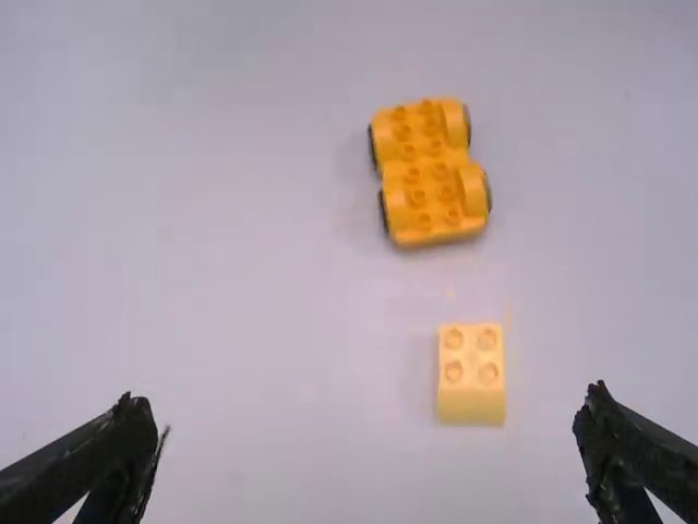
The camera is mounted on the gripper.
- Work out how far the spot at 372,411 is from the spot at 223,473. [cm] Round it.
= 9
- How far away does the spot at 223,473 sit from the point where this was shot? [cm] Round it.
= 23
- Please give distance of the spot at 79,163 from the spot at 632,166. [cm] Round it.
= 39
- is the spot at 372,411 closer than 17 cm to the camera
= no
- Along the viewing direction, how far away is the spot at 632,166? [cm] Round it.
= 25
- Which object lies further away from the lens, the spot at 618,453 or the spot at 60,237?
= spot at 60,237
- Determine whether the spot at 440,304 is positioned at a distance of less than 10 cm from the camera.
= no
- How far off is the spot at 79,163 from whoever took this picture? [cm] Round it.
= 32
